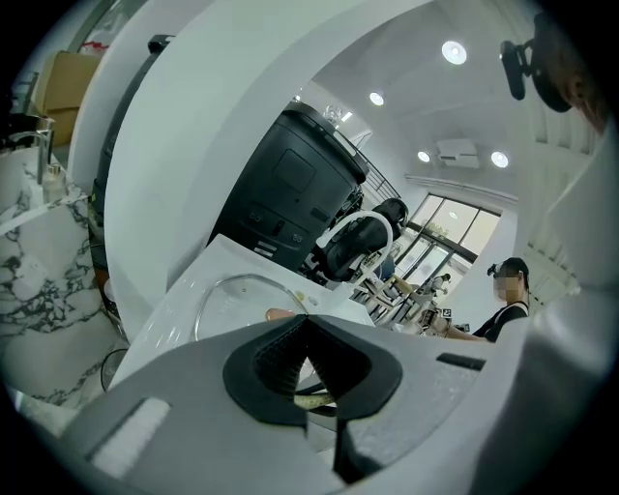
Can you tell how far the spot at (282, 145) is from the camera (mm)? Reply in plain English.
The spot at (282, 145) lies at roughly 511 mm from the camera.
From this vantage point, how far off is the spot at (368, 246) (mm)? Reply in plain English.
Measured from the camera, the spot at (368, 246) is 1111 mm away.
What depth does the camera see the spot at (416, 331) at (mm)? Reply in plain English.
In camera coordinates, the spot at (416, 331) has a depth of 718 mm.
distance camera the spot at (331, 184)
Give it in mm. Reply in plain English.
The spot at (331, 184) sits 653 mm from the camera.
